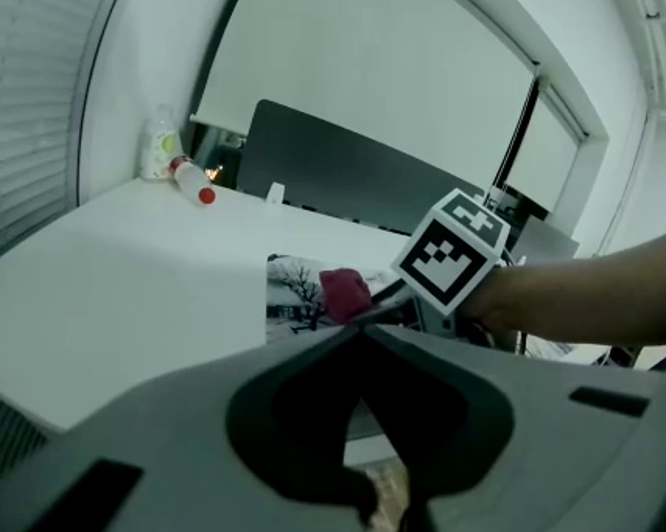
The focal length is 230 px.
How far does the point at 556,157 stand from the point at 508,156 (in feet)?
1.782

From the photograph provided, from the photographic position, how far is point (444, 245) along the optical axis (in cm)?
16.4

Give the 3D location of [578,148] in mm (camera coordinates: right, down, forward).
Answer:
(1772, -757, 1018)

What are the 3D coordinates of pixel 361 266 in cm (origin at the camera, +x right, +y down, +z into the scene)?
(5.9, 0.2, 48.3)

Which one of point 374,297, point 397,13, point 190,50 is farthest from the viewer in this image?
point 397,13

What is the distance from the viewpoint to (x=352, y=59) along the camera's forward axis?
1.870ft

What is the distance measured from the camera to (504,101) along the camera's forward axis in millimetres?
722

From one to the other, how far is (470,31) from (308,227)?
3.292ft

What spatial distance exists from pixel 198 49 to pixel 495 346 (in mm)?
918

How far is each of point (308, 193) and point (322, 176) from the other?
6.1 centimetres

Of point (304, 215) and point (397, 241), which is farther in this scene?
point (397, 241)

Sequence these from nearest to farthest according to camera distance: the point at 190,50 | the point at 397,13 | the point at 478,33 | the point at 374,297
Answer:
the point at 374,297, the point at 190,50, the point at 397,13, the point at 478,33

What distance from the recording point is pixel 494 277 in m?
0.182

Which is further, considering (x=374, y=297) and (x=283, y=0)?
(x=283, y=0)

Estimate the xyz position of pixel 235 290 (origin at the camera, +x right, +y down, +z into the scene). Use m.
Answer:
(-0.129, 0.035, 0.312)

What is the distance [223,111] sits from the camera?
598 millimetres

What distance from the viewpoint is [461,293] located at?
6.57 inches

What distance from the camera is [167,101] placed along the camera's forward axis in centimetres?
46.3

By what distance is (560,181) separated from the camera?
1.131 meters

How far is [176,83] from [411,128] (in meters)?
0.782

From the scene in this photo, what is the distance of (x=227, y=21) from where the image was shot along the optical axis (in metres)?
0.452

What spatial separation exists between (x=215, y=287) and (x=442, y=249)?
275 millimetres

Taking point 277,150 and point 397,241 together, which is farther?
point 397,241
